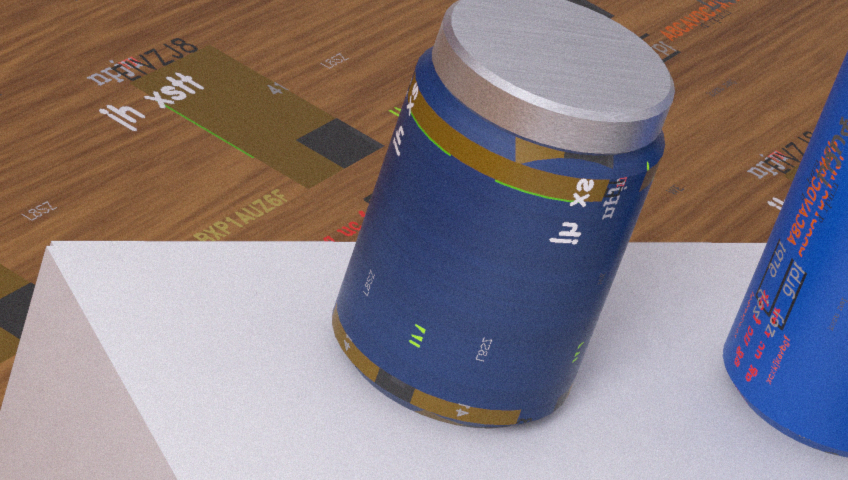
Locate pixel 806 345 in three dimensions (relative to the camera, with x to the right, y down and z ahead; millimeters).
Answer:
(122, 34, 990)

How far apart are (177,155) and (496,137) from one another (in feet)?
2.53

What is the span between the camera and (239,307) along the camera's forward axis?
0.98 metres

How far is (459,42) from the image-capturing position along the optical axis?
0.91 meters

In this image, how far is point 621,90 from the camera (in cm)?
91.9

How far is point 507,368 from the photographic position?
0.94 metres

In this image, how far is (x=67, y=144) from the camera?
5.376ft

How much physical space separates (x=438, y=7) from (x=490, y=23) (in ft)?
3.21

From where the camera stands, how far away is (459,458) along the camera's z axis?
94.5cm

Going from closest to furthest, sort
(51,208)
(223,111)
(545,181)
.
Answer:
(545,181)
(51,208)
(223,111)

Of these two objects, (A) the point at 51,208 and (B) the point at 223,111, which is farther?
(B) the point at 223,111

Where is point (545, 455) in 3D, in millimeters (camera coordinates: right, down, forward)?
(37, 66, 960)

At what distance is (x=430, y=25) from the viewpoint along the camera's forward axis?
6.173ft

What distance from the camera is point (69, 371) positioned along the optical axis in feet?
3.15

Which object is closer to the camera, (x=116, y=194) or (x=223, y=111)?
(x=116, y=194)

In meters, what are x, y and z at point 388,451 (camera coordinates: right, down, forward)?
(-0.011, 0.064, 0.936)

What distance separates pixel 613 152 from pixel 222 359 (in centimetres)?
13.8

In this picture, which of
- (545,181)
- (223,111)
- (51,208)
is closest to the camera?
(545,181)

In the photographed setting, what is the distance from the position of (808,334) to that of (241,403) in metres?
0.19

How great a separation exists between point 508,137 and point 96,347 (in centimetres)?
14.3

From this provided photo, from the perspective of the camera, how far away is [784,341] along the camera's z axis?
1.00 meters

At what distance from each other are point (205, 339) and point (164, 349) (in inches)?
0.65

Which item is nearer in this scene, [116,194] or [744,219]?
[116,194]
